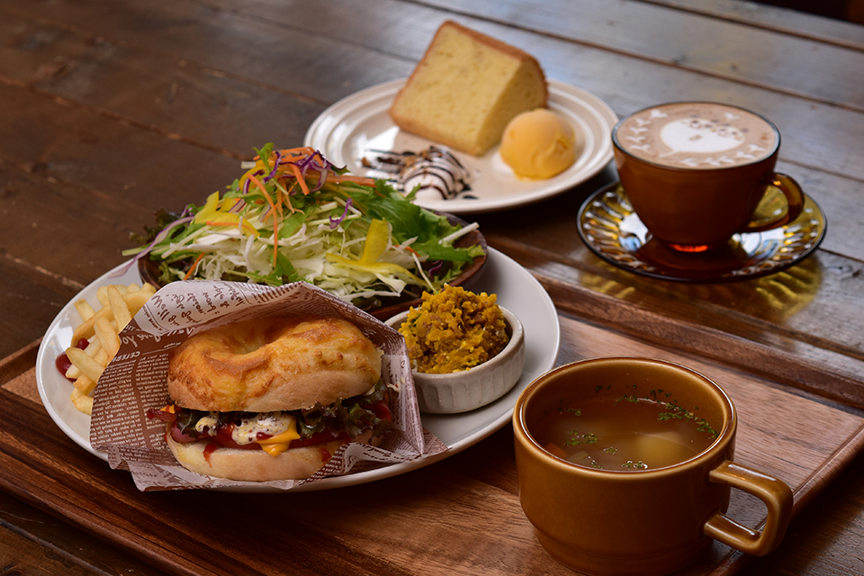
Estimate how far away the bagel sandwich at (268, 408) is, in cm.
107.1
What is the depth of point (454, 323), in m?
1.118
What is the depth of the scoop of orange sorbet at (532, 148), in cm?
134.4
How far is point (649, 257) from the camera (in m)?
1.250
